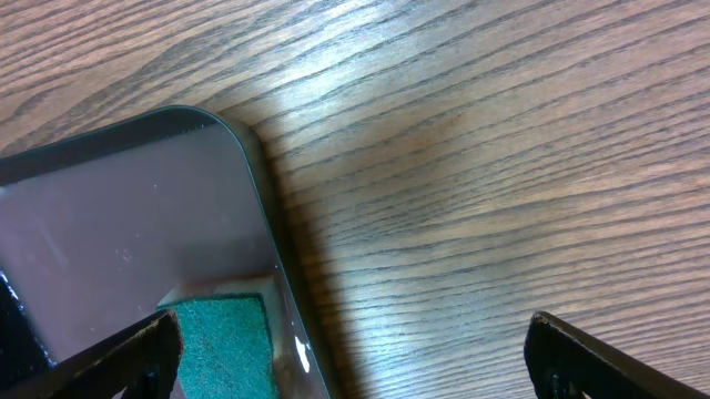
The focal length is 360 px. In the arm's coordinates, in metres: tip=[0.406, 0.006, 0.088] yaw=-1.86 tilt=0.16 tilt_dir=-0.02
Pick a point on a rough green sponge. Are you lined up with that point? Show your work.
Rough green sponge: at (225, 370)
Where the gripper would land: (360, 216)
Offset right in the picture ≈ -0.065 m
Offset up in the picture ≈ -0.072 m
Picture right, in the arm's axes = (cos(yaw), sin(yaw)) = (cos(-1.86), sin(-1.86)) = (-0.285, -0.958)
Picture up, in the arm's axes = (-sin(yaw), cos(yaw)) = (0.958, -0.285)
Move = offset right × picture right + offset up × picture up = -0.065 × (-0.285, -0.958) + (-0.072) × (0.958, -0.285) = (-0.050, 0.083) m
Target = tip + move = (0.406, 0.006) + (-0.050, 0.083) = (0.356, 0.089) m
Length of the move = √((-0.050)² + 0.083²) = 0.097 m
Lined up (within 0.02 m)? 0.097 ≥ 0.02, so no
